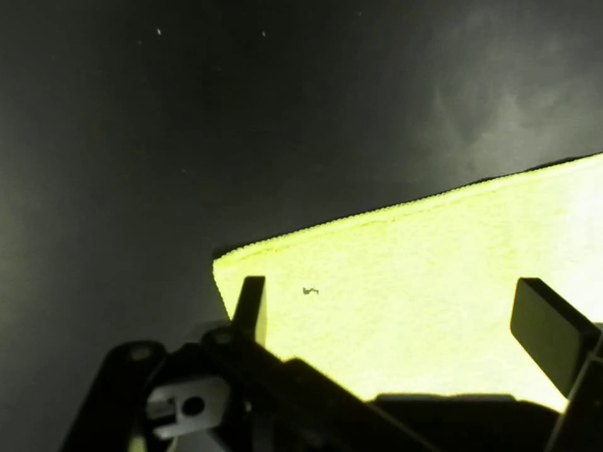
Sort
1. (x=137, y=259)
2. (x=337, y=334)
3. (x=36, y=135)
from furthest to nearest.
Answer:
(x=337, y=334)
(x=137, y=259)
(x=36, y=135)

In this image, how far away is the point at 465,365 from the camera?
0.300 metres

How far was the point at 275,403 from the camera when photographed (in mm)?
87

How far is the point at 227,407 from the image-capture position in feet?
0.381

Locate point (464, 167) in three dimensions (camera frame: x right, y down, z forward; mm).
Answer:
(90, -32, 254)

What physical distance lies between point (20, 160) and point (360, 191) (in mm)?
165

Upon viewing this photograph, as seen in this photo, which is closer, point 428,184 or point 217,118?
point 217,118

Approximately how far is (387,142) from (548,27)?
101 mm

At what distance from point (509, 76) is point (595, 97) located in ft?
0.180

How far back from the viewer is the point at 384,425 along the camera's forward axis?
77 millimetres

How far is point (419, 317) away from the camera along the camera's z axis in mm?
281

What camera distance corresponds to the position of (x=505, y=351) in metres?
0.301

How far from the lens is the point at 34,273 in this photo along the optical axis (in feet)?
0.762

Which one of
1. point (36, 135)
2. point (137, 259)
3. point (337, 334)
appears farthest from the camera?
point (337, 334)

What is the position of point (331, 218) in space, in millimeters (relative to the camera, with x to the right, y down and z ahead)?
(17, -4, 250)

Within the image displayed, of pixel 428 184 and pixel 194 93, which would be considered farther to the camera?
pixel 428 184

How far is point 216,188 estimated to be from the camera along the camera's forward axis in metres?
0.234

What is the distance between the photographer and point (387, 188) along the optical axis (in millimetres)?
250

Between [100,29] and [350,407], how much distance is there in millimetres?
194

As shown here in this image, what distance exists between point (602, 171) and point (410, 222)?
0.120m

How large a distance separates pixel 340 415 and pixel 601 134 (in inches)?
10.18

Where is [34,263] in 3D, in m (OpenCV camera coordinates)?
(-0.133, 0.019, 0.230)

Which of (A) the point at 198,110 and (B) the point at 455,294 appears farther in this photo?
(B) the point at 455,294
